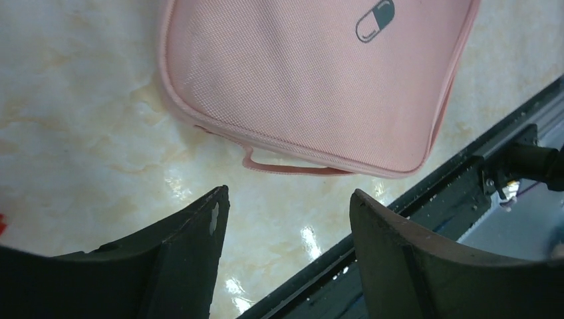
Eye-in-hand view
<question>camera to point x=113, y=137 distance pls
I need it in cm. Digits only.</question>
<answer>22.2</answer>
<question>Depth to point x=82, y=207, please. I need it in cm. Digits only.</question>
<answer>22.1</answer>
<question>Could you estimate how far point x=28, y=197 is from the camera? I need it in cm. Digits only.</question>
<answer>20.3</answer>
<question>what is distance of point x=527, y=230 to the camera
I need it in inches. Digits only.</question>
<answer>25.9</answer>
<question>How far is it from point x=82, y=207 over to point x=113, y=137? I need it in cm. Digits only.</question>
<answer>5.9</answer>
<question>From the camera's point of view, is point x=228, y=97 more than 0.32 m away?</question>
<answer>no</answer>
